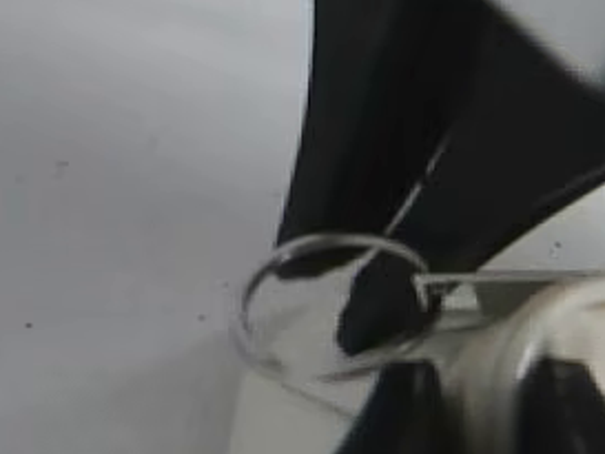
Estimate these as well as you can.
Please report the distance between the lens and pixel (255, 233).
Roughly 26 centimeters.
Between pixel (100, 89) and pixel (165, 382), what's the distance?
Roughly 7 centimeters.
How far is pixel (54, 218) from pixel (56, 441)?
Roughly 5 centimeters.
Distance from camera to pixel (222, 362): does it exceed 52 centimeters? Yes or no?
No.
